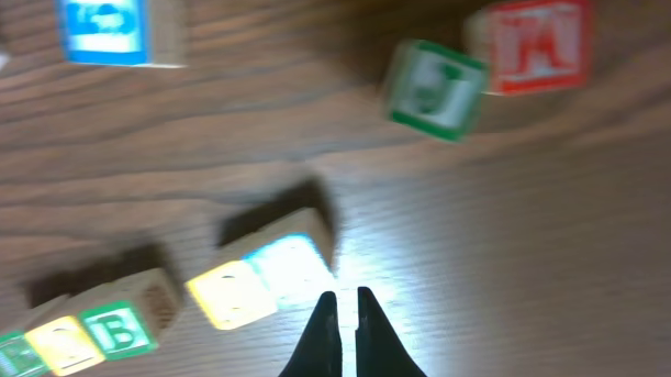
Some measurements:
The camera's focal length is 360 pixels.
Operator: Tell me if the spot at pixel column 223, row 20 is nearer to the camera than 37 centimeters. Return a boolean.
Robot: True
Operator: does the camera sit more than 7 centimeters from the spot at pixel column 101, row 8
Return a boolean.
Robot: True
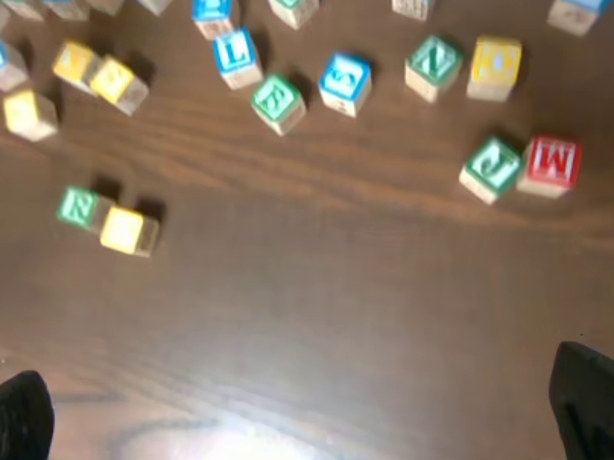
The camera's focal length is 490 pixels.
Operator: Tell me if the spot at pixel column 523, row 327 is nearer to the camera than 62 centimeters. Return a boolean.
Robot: True
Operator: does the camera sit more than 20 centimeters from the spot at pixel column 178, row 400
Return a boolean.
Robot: True
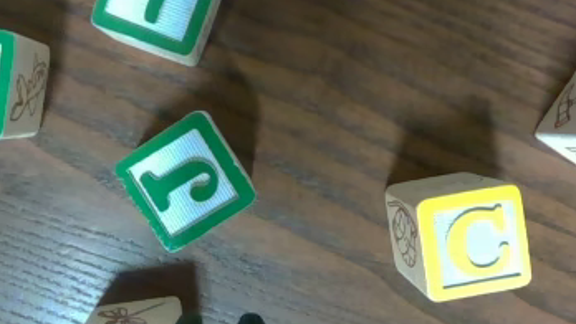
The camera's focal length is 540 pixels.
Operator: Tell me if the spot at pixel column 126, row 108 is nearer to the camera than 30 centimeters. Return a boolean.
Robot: True
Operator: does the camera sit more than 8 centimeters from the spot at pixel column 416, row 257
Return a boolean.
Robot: True
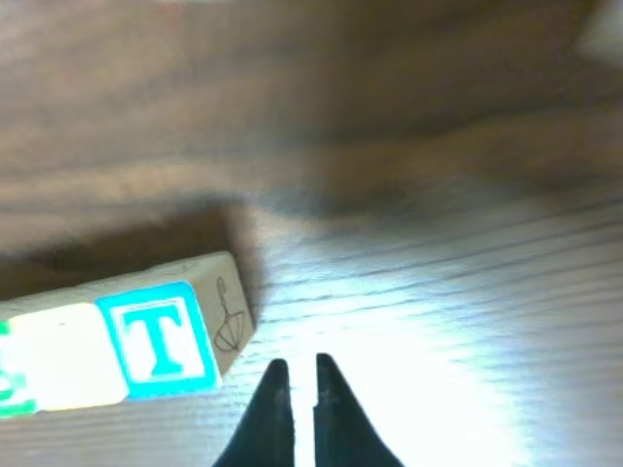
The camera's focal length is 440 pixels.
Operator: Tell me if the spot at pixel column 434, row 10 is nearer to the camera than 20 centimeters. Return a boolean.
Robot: True
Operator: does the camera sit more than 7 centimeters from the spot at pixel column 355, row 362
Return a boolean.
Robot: True
